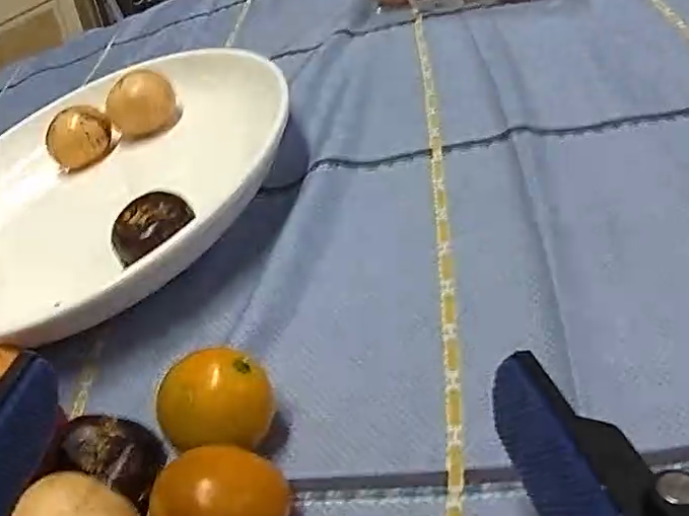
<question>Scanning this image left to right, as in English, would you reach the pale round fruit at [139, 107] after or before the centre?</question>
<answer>Before</answer>
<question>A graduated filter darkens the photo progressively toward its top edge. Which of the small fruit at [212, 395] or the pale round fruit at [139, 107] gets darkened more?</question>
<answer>The pale round fruit</answer>
